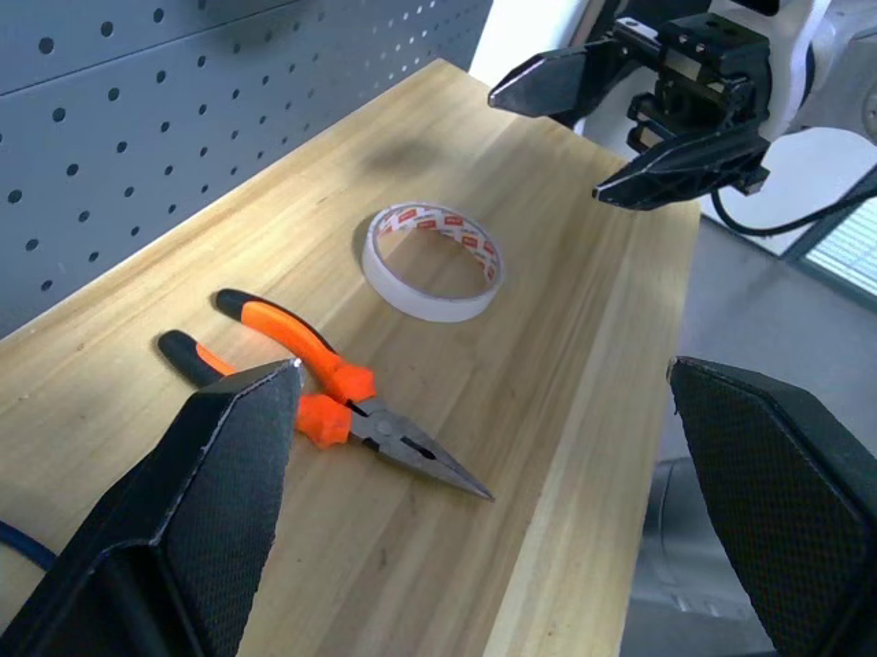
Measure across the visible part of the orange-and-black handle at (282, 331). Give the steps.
Actual size ≈ 9.2 cm
Endpoints: (225, 289), (370, 397)
Size in pixels = √((370 − 225)² + (397 − 289)²) = 181 px
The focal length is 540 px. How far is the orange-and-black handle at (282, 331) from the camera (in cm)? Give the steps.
Distance = focal length × actual size / size in pixels = 540 × 9.2 / 181 = 27.4 cm
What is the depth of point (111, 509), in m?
0.061
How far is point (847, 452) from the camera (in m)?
0.067
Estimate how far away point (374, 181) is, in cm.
37.3
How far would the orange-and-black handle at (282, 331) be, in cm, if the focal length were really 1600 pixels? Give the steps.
Distance = focal length × actual size / size in pixels = 1600 × 9.2 / 181 = 81.3 cm
